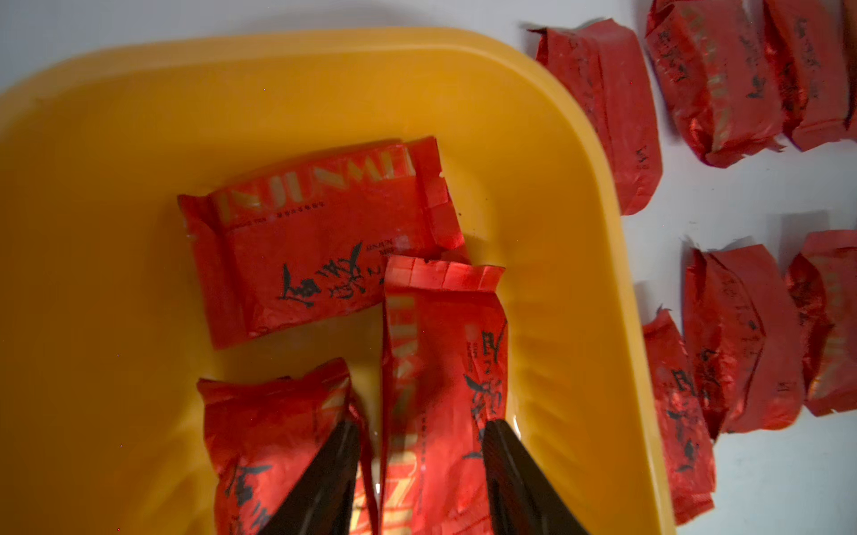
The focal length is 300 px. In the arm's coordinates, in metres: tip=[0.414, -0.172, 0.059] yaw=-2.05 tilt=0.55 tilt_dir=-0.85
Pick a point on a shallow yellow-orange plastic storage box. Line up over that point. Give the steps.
Shallow yellow-orange plastic storage box: pixel (138, 125)
Going straight down, the gripper lands at: (415, 412)
Gap right in the picture ≈ -0.076 m
Gap up in the picture ≈ 0.082 m
Picture right, in the arm's axes = (cos(yaw), sin(yaw)) = (cos(-2.05), sin(-2.05)) = (-0.461, -0.887)
Picture up, in the arm's axes = (-sin(yaw), cos(yaw)) = (0.887, -0.461)
Move = gap right · picture right + gap up · picture up = -0.076 · (-0.461, -0.887) + 0.082 · (0.887, -0.461) = (0.108, 0.030) m
Goal = tip + move = (0.414, -0.172) + (0.108, 0.030) = (0.522, -0.142) m
Distance to move = √(0.108² + 0.030²) = 0.112 m
Lined up before moving (within 0.02 m)? 0.112 ≥ 0.02, so no
